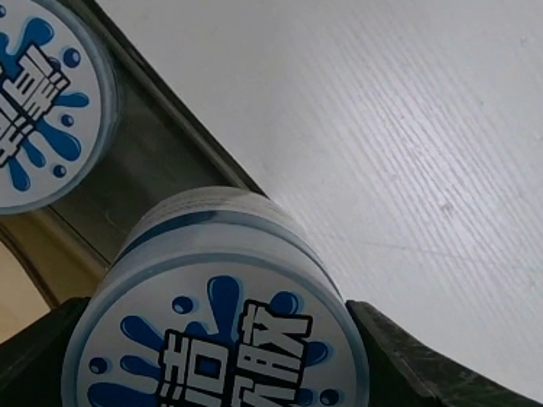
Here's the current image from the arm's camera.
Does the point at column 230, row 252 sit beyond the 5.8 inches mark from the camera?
no
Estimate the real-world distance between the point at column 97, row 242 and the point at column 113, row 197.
2.1 centimetres
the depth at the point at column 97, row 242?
24.4 centimetres
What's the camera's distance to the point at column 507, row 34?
24.8 centimetres
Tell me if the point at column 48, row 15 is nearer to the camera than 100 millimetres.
no
